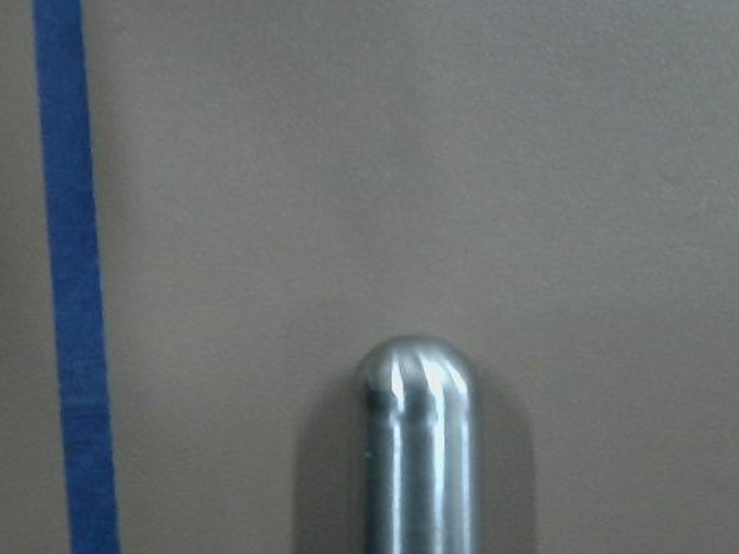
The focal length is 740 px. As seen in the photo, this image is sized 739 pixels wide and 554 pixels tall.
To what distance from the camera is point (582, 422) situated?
0.486 ft

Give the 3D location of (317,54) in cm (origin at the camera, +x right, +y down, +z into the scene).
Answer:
(-1.0, -4.4, 14.4)

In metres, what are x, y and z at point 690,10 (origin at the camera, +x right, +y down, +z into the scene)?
(0.064, -0.053, 0.145)

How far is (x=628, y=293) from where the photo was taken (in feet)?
0.483

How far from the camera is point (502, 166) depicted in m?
0.146

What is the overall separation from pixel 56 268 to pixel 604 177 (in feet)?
0.358

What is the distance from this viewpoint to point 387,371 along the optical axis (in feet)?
0.438

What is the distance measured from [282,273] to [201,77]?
0.042 meters

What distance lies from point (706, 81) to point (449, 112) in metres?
0.051

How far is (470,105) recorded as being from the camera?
145 millimetres

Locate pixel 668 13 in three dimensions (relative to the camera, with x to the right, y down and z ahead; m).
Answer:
(0.059, -0.052, 0.145)

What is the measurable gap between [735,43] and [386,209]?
7.7 cm

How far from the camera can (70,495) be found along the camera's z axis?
0.147 m

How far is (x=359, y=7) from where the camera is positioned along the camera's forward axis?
14.4 cm

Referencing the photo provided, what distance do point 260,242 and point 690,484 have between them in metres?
0.098

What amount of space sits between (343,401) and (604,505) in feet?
0.183

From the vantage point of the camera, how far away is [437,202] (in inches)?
5.74

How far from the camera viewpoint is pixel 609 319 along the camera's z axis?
0.147 m
